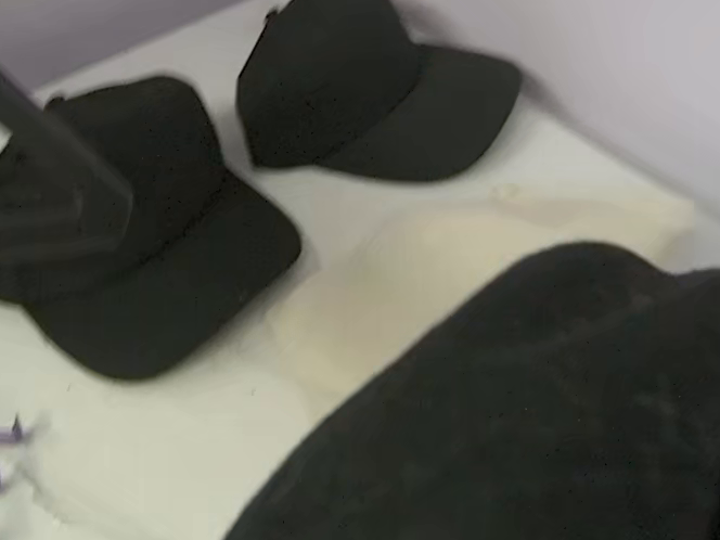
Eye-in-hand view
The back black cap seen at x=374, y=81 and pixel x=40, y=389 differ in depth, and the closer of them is pixel x=40, y=389.
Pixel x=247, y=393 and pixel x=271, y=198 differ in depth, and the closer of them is pixel x=247, y=393.
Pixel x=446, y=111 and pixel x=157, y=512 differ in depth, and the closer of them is pixel x=157, y=512.
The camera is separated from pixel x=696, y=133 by 537 mm.
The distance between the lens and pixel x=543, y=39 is 609 mm.
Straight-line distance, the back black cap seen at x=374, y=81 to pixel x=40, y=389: 325 mm.
